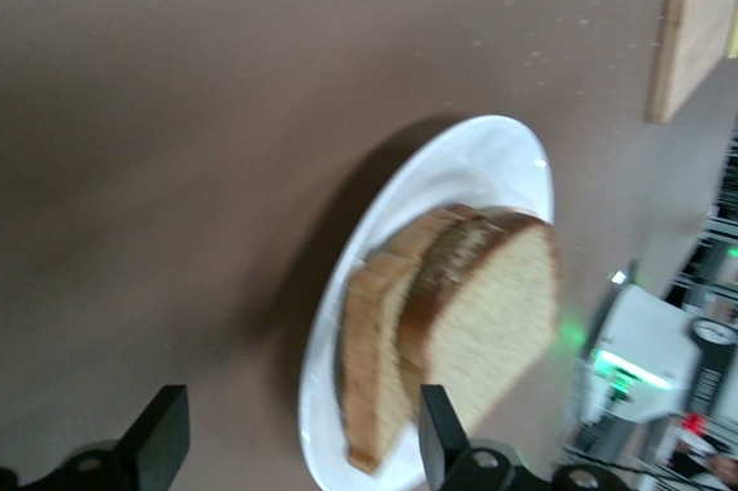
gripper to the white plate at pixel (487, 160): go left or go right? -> right
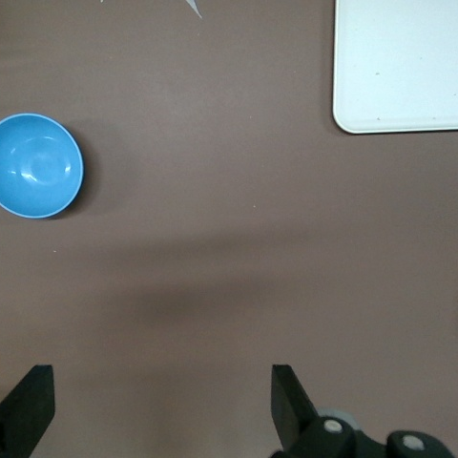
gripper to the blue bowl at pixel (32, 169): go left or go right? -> left
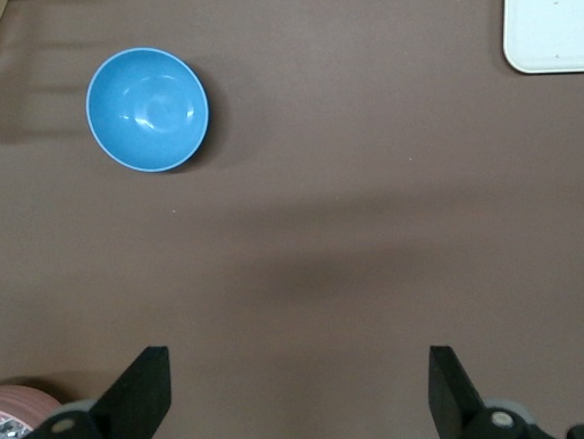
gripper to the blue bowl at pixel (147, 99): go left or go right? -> left
